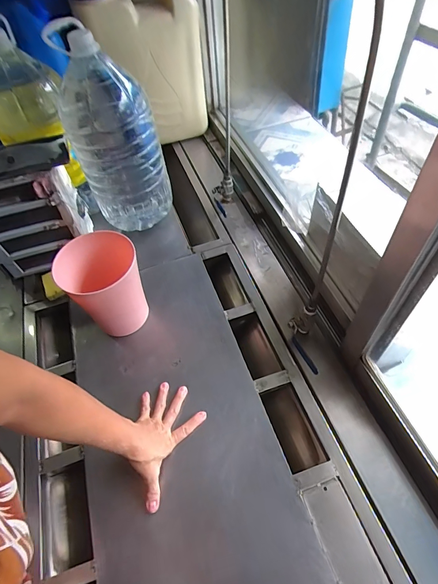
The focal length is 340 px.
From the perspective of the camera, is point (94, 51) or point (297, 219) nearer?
point (94, 51)

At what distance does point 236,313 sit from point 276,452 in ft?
0.97

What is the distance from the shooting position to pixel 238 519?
0.54 meters

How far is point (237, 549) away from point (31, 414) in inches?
14.88

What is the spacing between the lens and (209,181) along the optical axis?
1.42 m

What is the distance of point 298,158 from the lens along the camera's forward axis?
3.736 feet

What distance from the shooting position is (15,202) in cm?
71.9

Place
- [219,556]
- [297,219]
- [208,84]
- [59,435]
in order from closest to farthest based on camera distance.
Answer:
1. [59,435]
2. [219,556]
3. [297,219]
4. [208,84]

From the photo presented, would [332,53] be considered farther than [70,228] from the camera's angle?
Yes

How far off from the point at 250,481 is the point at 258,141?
3.558 feet

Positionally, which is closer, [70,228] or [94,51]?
[94,51]

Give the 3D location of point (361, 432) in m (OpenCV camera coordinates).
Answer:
(0.252, 0.250, 0.610)

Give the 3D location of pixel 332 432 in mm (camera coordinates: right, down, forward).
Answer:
(199, 246, 600)

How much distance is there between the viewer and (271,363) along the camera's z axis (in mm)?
841

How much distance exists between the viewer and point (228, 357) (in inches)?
27.73

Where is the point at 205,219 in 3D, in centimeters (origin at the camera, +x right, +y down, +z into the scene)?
(-4.0, -21.5, 101.1)

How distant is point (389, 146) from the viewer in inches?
79.37

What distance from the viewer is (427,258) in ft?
1.32

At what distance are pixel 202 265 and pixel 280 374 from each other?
0.34 metres

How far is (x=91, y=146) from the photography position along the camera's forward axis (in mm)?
731

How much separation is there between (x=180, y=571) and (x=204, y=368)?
0.32 metres

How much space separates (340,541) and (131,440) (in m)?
0.35

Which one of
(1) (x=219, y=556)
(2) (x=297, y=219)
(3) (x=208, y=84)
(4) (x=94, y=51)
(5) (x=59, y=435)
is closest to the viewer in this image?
(5) (x=59, y=435)
